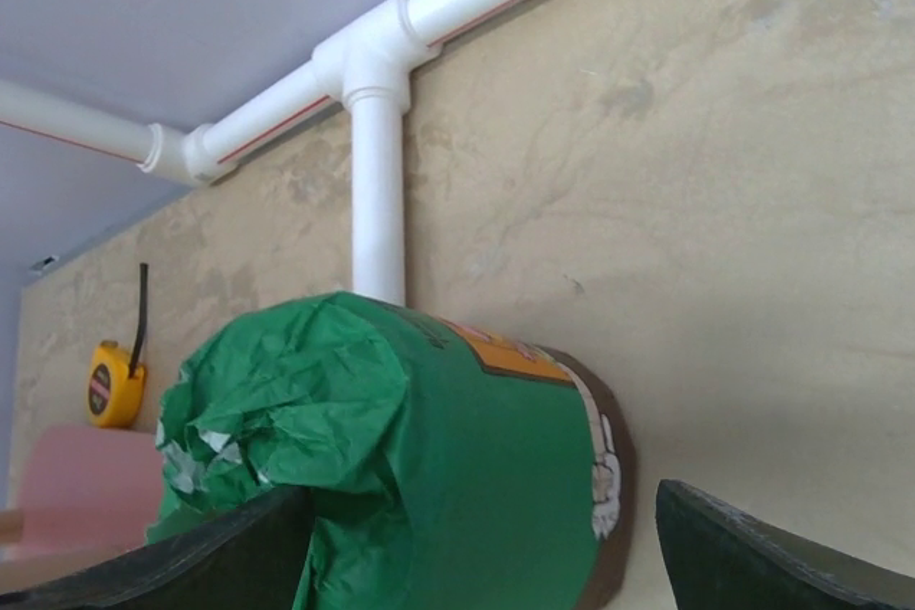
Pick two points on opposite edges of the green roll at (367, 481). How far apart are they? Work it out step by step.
Real span ~ 14.4 cm
Endpoints: (166, 481), (627, 481)
Span in pixels = 627 - 166 = 461 px
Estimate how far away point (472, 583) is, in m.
0.157
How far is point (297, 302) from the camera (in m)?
0.173
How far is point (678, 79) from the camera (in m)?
0.240
